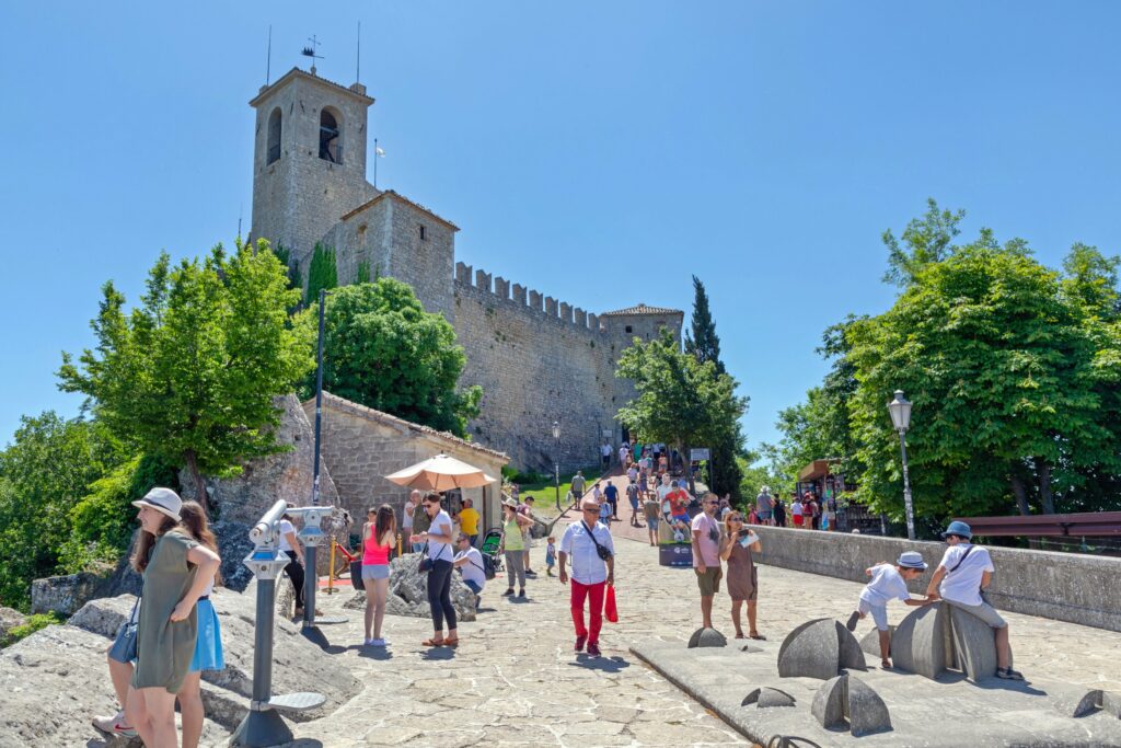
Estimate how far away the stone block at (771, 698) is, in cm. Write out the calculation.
Endpoints: (741, 701), (795, 699)
Actual size ≈ 35.1 cm
Size in the image = √((795 - 741)² + (701 - 699)²) = 54 px
Focal length ≈ 750 px
Distance = focal length × actual size / size in the image = 750 × 35.1 / 54 = 487.5 cm
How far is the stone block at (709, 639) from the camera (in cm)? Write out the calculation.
Endpoints: (688, 640), (727, 639)
Actual size ≈ 36.6 cm
Size in the image = √((727 - 688)² + (640 - 639)²) = 39 px
Distance = focal length × actual size / size in the image = 750 × 36.6 / 39 = 703.8 cm
